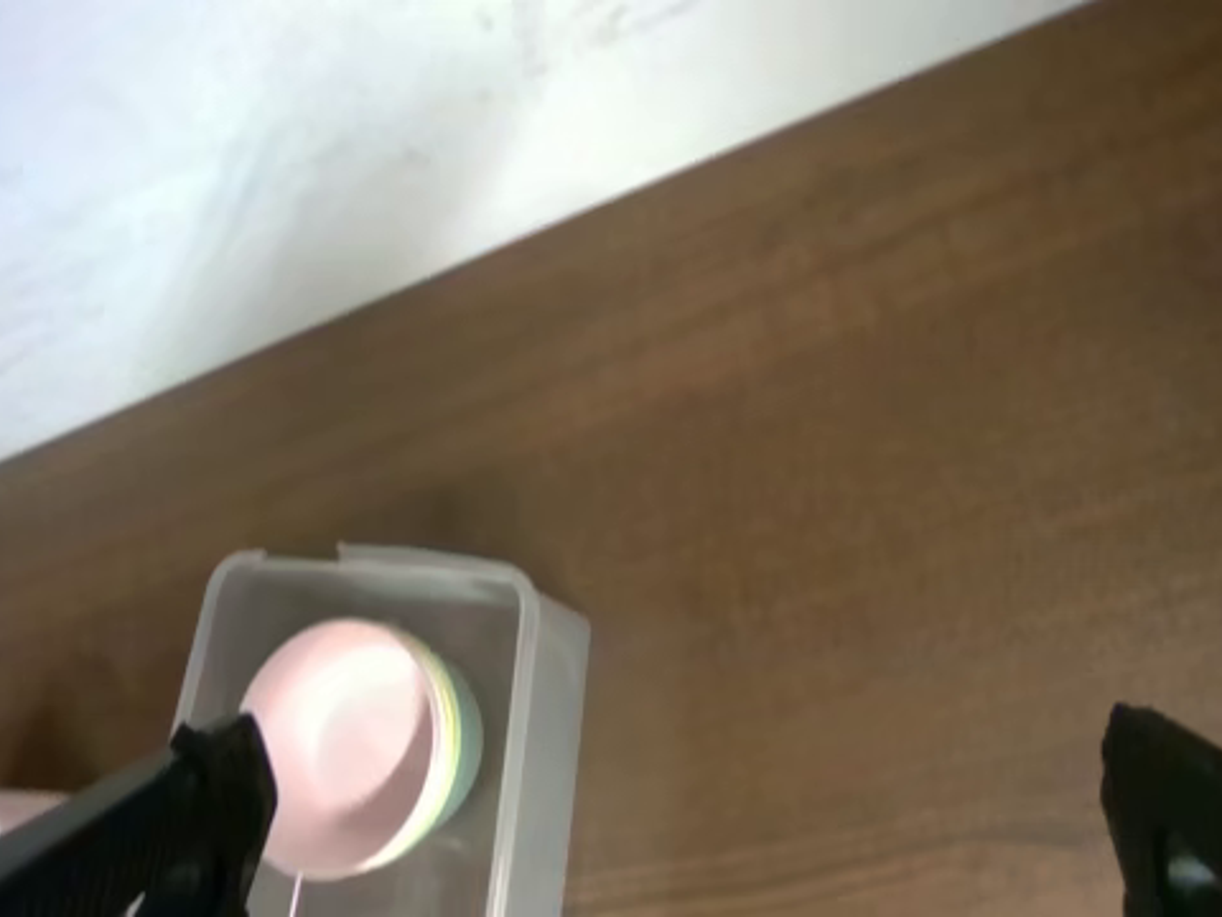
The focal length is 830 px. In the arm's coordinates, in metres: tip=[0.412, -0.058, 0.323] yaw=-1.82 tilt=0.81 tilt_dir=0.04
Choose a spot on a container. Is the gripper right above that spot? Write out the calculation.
Container: at (428, 587)
Spot straight below the gripper: (869, 748)
Error right in the image ≈ -0.225 m
Error up in the image ≈ 0.081 m
Image right, in the arm's axes = (cos(yaw), sin(yaw)) = (cos(-1.82), sin(-1.82)) = (-0.247, -0.969)
Image up, in the arm's axes = (-sin(yaw), cos(yaw)) = (0.969, -0.247)
Move = error right · image right + error up · image up = -0.225 · (-0.247, -0.969) + 0.081 · (0.969, -0.247) = (0.134, 0.198) m
Goal = tip + move = (0.412, -0.058) + (0.134, 0.198) = (0.546, 0.140) m
Distance to move = √(0.134² + 0.198²) = 0.239 m
Lined up (within 0.02 m)? 0.239 ≥ 0.02, so no
